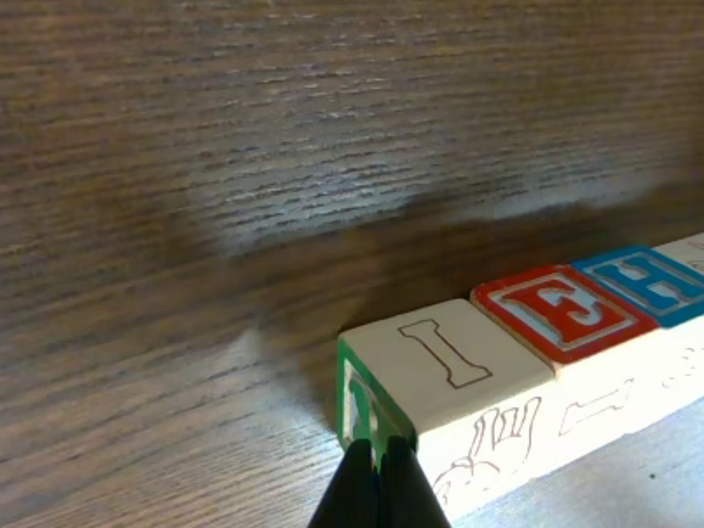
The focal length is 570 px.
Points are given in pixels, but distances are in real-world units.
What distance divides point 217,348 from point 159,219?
2.7 cm

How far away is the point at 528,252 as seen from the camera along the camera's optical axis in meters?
0.13

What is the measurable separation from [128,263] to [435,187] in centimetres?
5.5

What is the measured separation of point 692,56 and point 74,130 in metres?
0.13

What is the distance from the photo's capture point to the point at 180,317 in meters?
0.09

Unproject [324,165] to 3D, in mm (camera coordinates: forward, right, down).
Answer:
(94, -4, -16)

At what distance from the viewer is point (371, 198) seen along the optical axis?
0.10 m

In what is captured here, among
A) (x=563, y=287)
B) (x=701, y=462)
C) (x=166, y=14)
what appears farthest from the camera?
(x=701, y=462)

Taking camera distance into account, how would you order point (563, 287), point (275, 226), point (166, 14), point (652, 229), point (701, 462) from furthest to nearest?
point (701, 462)
point (652, 229)
point (563, 287)
point (275, 226)
point (166, 14)

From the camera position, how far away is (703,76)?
129 millimetres

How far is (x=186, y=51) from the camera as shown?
0.253 feet

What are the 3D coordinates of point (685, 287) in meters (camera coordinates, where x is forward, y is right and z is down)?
(0.126, 0.077, 0.005)

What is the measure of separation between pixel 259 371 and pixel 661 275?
0.314 feet

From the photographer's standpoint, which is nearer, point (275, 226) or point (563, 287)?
point (275, 226)

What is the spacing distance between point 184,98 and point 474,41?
50 mm

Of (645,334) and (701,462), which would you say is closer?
(645,334)

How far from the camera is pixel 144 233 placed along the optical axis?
86 mm

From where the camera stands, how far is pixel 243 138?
0.282ft

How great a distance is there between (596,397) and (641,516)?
184 millimetres

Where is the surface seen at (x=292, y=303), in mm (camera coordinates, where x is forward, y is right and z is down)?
(104, -11, 7)

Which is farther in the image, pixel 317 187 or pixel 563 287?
pixel 563 287

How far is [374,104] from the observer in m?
0.09

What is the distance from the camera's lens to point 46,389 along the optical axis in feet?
0.29
